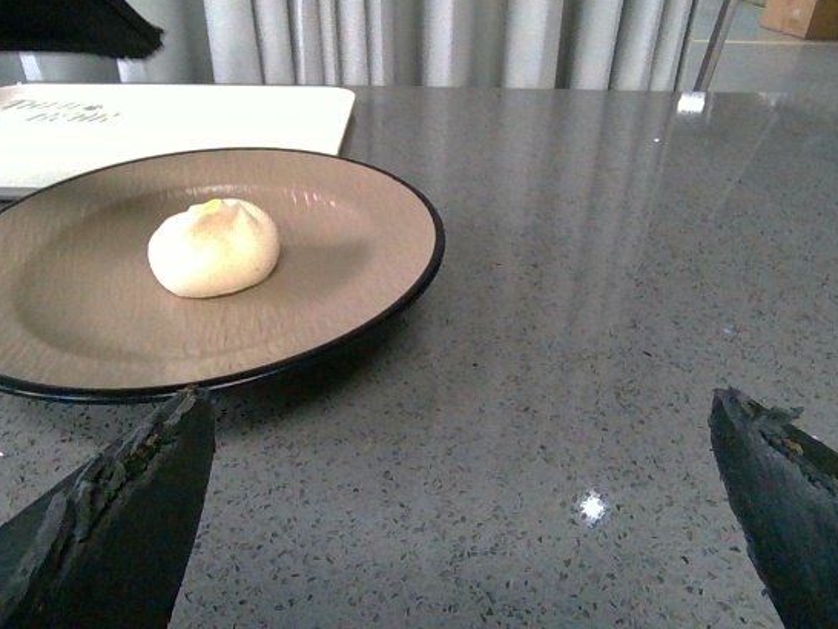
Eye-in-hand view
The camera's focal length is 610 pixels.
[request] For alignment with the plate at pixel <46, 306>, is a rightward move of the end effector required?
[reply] No
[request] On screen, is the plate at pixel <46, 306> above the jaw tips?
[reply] Yes
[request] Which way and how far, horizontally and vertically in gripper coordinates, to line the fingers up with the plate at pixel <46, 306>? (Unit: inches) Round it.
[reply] 6 left, 3 down
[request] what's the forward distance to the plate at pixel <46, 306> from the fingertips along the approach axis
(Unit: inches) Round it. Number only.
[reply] 6
